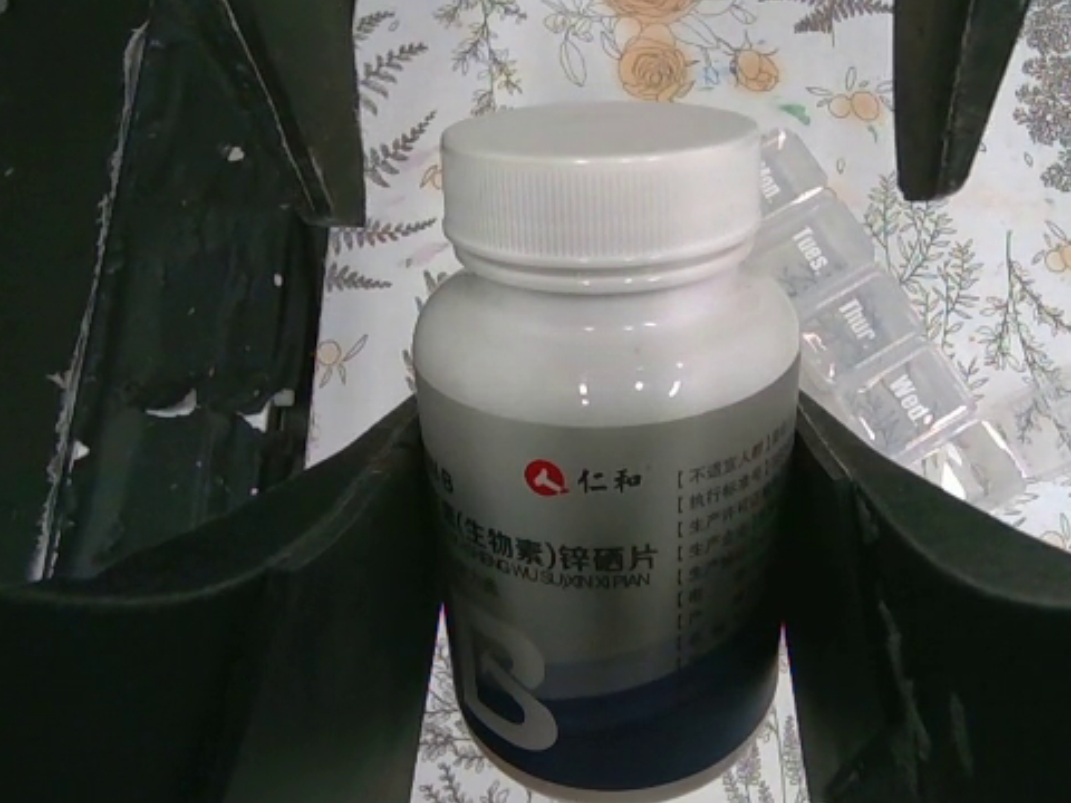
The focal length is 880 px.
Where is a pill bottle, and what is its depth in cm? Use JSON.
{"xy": [605, 364], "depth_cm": 9.5}
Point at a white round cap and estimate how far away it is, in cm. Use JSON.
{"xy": [574, 186], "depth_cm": 9.1}
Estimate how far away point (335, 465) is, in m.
0.105
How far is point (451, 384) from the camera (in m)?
0.101
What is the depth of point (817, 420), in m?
0.122
